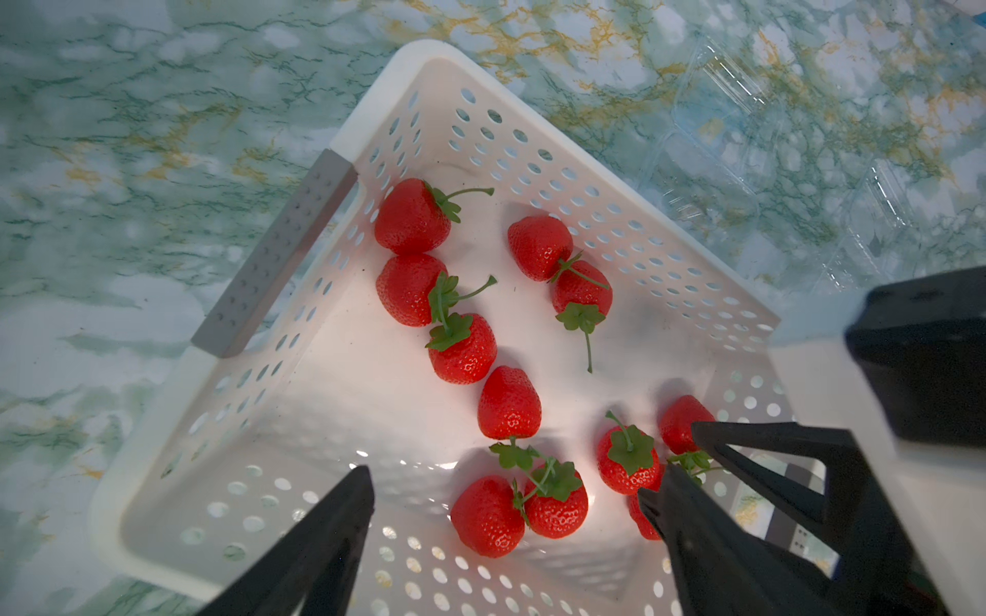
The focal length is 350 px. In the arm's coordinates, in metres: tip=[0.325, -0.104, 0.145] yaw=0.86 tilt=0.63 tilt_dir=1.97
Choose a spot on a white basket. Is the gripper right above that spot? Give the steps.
White basket: at (258, 424)
Spot straight below the gripper: (444, 391)
Gap right in the picture ≈ -0.102 m
Gap up in the picture ≈ -0.012 m
Picture right, in the arm's axes = (cos(yaw), sin(yaw)) = (cos(0.86), sin(0.86)) = (0.652, 0.758)
Picture up, in the arm's axes = (-sin(yaw), cos(yaw)) = (-0.758, 0.652)
Move = gap right × picture right + gap up × picture up = -0.102 × (0.652, 0.758) + (-0.012) × (-0.758, 0.652) = (-0.057, -0.085) m
Goal = tip + move = (0.325, -0.104) + (-0.057, -0.085) = (0.268, -0.189) m
Length of the move = √((-0.057)² + (-0.085)²) = 0.102 m
Lined up (within 0.02 m)? 0.102 ≥ 0.02, so no
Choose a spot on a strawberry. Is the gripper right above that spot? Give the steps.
Strawberry: at (416, 216)
Spot straight below the gripper: (444, 391)
Gap right in the picture ≈ -0.022 m
Gap up in the picture ≈ 0.096 m
Picture right, in the arm's axes = (cos(yaw), sin(yaw)) = (cos(0.86), sin(0.86)) = (0.652, 0.758)
Picture up, in the arm's axes = (-sin(yaw), cos(yaw)) = (-0.758, 0.652)
Move = gap right × picture right + gap up × picture up = -0.022 × (0.652, 0.758) + 0.096 × (-0.758, 0.652) = (-0.087, 0.046) m
Goal = tip + move = (0.325, -0.104) + (-0.087, 0.046) = (0.238, -0.058) m
Length of the move = √((-0.087)² + 0.046²) = 0.098 m
Lined up (within 0.02 m)? 0.098 ≥ 0.02, so no
